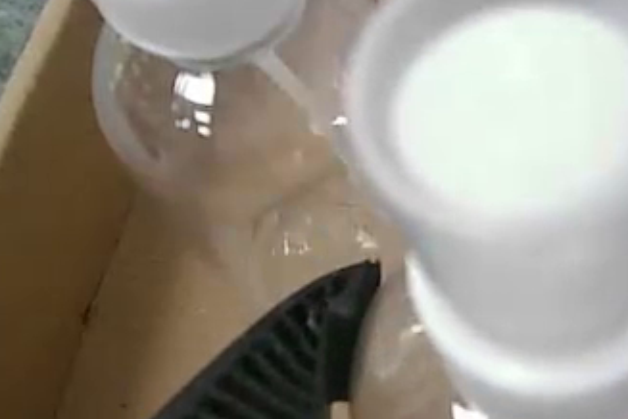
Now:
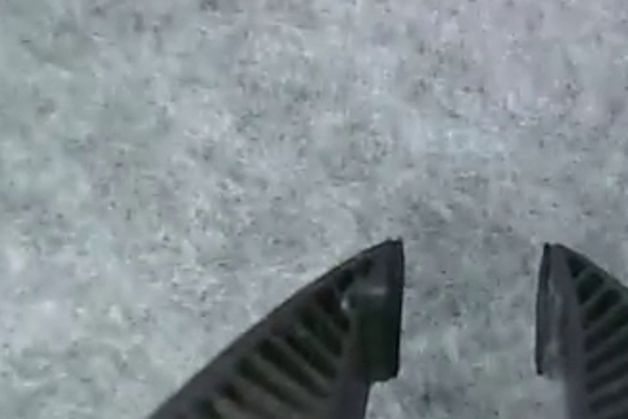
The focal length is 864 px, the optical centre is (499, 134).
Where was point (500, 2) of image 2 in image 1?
out of view
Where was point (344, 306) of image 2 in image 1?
on the gripper
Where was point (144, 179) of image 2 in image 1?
out of view
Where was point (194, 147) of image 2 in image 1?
out of view
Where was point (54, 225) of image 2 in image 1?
out of view
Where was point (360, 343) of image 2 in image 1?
on the gripper
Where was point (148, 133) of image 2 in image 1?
out of view
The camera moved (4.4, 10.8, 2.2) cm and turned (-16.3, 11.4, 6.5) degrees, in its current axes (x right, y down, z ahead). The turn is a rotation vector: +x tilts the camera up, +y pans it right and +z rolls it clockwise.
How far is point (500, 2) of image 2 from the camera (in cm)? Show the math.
Same point in image 1: out of view, so can't triangulate
Estimated depth ≈ 16.2 cm
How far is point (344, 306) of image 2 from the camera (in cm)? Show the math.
Same point in image 1: it moves with the camera, so can't triangulate
Estimated depth ≈ 11.5 cm
